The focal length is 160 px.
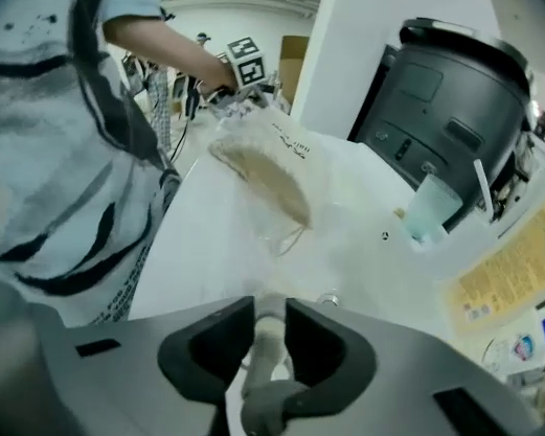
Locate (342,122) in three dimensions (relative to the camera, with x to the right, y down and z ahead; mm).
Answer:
(303, -414, 594)

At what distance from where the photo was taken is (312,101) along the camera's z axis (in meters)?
0.529

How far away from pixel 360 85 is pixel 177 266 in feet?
2.606

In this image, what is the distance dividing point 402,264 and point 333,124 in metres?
0.617

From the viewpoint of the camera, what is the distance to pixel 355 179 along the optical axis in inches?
13.45

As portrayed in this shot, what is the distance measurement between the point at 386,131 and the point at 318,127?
0.277 metres

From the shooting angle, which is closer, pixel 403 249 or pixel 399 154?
pixel 403 249

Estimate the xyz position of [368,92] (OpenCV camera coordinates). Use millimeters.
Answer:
(400, -527, 498)

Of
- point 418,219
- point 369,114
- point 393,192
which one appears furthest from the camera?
point 369,114

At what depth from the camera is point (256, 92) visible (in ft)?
1.056

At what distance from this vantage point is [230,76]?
25.9 centimetres

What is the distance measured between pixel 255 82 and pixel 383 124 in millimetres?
532

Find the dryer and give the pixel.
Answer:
(260,374)

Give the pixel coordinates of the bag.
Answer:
[263,180]

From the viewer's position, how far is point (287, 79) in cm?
129.6

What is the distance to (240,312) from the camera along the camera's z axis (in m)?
0.083

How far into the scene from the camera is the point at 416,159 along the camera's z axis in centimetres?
40.7

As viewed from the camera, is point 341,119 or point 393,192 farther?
point 341,119

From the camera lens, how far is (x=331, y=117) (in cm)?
57.6
